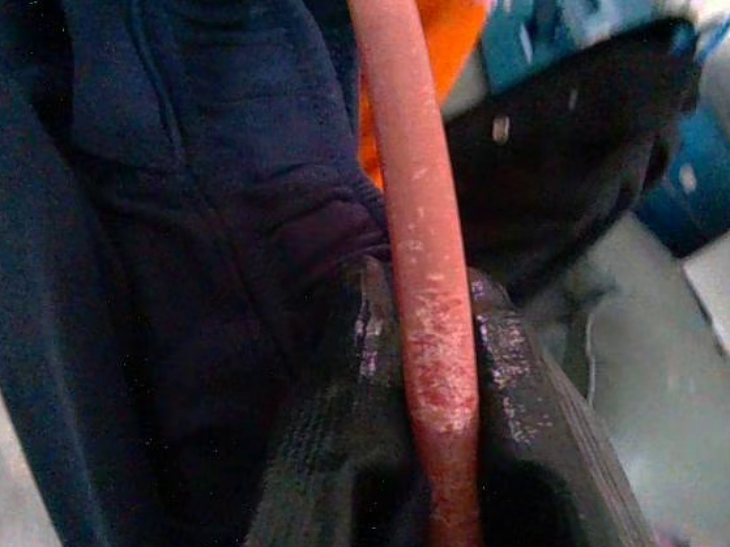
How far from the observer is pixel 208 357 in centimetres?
10.3

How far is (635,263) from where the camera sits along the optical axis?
622 mm

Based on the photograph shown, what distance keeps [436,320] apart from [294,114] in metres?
0.08

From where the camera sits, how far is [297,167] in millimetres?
119

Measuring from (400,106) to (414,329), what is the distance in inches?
1.16

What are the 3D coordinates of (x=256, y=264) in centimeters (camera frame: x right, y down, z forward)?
(-2.3, -0.2, 11.1)

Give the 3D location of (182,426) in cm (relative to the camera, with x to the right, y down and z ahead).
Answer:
(-3.4, 2.8, 9.8)

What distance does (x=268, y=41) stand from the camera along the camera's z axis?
0.12 meters

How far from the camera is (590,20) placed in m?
0.73

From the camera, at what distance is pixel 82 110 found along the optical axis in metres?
0.12

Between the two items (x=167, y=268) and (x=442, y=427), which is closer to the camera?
(x=442, y=427)

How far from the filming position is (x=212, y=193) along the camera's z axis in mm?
115

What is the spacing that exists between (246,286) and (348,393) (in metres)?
0.05

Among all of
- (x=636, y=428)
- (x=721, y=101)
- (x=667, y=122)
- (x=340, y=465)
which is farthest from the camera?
(x=721, y=101)

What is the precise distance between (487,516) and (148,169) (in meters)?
0.10

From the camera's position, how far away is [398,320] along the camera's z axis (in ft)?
0.22

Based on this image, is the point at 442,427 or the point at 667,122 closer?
the point at 442,427

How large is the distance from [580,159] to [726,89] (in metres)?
0.50

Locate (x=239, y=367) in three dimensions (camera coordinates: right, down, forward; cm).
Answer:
(-2.4, 1.8, 10.3)

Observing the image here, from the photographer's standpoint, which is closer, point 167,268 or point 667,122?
point 167,268

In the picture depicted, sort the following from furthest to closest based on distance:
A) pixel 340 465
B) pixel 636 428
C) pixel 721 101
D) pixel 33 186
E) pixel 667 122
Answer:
1. pixel 721 101
2. pixel 636 428
3. pixel 667 122
4. pixel 33 186
5. pixel 340 465

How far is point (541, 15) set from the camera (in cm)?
81.5

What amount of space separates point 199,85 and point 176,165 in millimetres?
20
